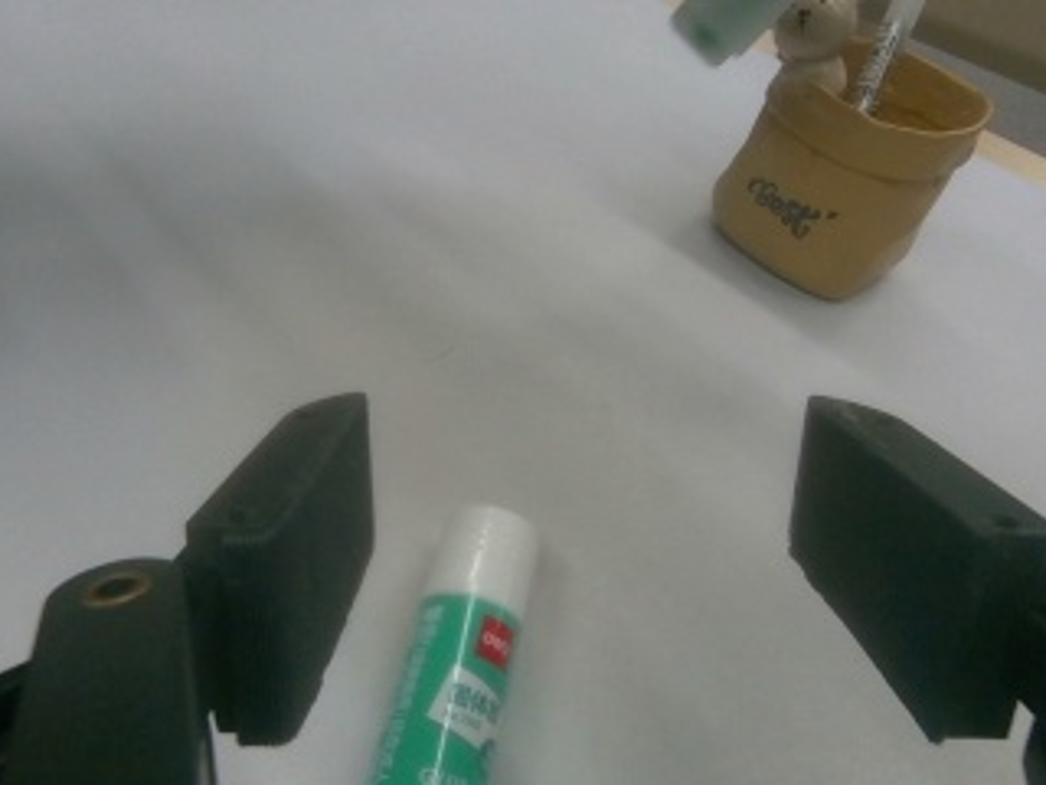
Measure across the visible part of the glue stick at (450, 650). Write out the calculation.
Actual size ≈ 2.1 cm
Edges: (416, 640), (507, 667)
Size in the image = √((507 - 416)² + (667 - 640)²) = 95 px
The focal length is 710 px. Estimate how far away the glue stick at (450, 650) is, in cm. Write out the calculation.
Distance from the camera = focal length · actual size / size in the image = 710 · 2.1 / 95 = 15.7 cm
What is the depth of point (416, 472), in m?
0.218
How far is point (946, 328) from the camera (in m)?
0.293
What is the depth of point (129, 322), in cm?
24.6
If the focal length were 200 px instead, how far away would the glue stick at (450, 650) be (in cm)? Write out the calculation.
Distance from the camera = focal length · actual size / size in the image = 200 · 2.1 / 95 = 4.4 cm
